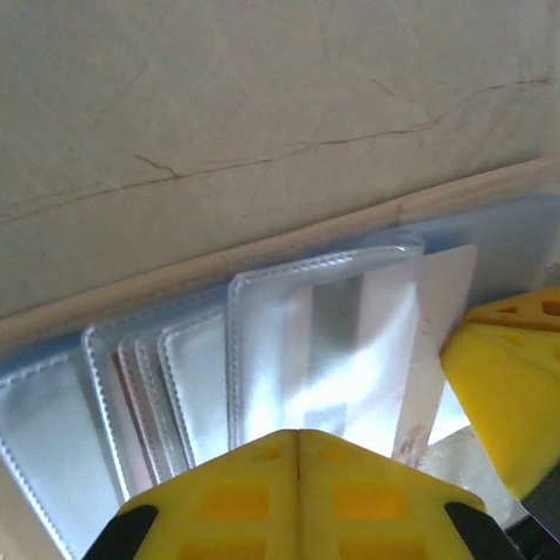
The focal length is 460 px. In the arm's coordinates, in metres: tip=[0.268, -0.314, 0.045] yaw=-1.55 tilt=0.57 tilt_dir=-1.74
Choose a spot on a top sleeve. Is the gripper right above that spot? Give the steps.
Top sleeve: pixel (324, 349)
Spot straight below the gripper: (252, 395)
Offset right in the picture ≈ 0.019 m
Offset up in the picture ≈ 0.006 m
Picture right, in the arm's axes = (cos(yaw), sin(yaw)) = (cos(-1.55), sin(-1.55)) = (0.021, -1.000)
Picture up, in the arm's axes = (-sin(yaw), cos(yaw)) = (1.000, 0.021)
Move = offset right * picture right + offset up * picture up = 0.019 * (0.021, -1.000) + 0.006 * (1.000, 0.021) = (0.006, -0.019) m
New position = tip + move = (0.268, -0.314) + (0.006, -0.019) = (0.274, -0.333) m
Length of the move = sqrt(0.006^2 + (-0.019)^2) = 0.01992 m
Lined up (within 0.02 m)? 0.01992 < 0.02, so yes
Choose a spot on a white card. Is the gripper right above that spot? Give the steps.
White card: pixel (445, 305)
Spot straight below the gripper: (252, 395)
Offset right in the picture ≈ 0.057 m
Offset up in the picture ≈ 0.007 m
Picture right, in the arm's axes = (cos(yaw), sin(yaw)) = (cos(-1.55), sin(-1.55)) = (0.021, -1.000)
Picture up, in the arm's axes = (-sin(yaw), cos(yaw)) = (1.000, 0.021)
Move = offset right * picture right + offset up * picture up = 0.057 * (0.021, -1.000) + 0.007 * (1.000, 0.021) = (0.008, -0.057) m
New position = tip + move = (0.268, -0.314) + (0.008, -0.057) = (0.276, -0.371) m
Length of the move = sqrt(0.008^2 + (-0.057)^2) = 0.058 m
Lined up (within 0.02 m)? 0.058 >= 0.02, so no
